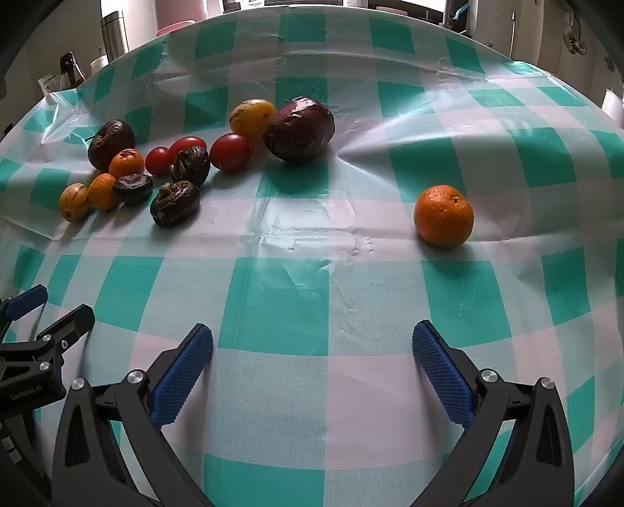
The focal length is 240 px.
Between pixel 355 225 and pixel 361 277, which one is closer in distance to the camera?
pixel 361 277

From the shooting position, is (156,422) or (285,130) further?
(285,130)

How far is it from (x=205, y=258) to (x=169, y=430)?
0.352 feet

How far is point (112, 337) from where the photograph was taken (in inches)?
4.26

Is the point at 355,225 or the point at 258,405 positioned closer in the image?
the point at 258,405

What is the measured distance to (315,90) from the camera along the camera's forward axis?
21.2cm

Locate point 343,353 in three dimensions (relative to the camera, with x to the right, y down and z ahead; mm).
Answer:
(15, 46, 110)

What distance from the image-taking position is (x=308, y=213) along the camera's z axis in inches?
6.54

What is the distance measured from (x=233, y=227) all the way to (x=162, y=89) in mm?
249

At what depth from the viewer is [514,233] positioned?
5.45 inches

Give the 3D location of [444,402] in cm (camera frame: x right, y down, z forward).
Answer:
(5.0, 5.5, 7.0)

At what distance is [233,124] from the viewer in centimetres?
18.9

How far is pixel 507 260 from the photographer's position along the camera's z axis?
5.31 inches

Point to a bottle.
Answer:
(72, 70)

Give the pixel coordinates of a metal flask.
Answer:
(114, 34)

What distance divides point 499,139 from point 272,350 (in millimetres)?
225

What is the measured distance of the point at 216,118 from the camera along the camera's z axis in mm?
223

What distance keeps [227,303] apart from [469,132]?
0.23 m

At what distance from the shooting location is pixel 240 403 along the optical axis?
0.311 feet
